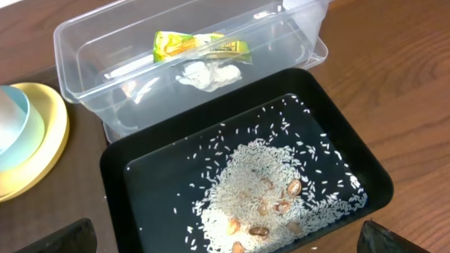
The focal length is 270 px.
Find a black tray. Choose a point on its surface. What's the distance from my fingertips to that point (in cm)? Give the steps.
Where the fingertips would meet: at (222, 243), depth ≈ 9.5 cm
Black tray: at (148, 167), depth ≈ 32.9 cm
Forward = object depth - fingertip depth = 32.9 - 9.5 = 23.4 cm
Right of the fingertips ≈ -9.2 cm
Down from the fingertips ≈ -0.7 cm
Distance = sqrt(forward^2 + right^2 + down^2) = sqrt(23.4^2 + (-9.2)^2 + (-0.7)^2) = 25.2 cm
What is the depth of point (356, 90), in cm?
34.2
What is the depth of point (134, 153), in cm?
33.0
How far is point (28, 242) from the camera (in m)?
0.308
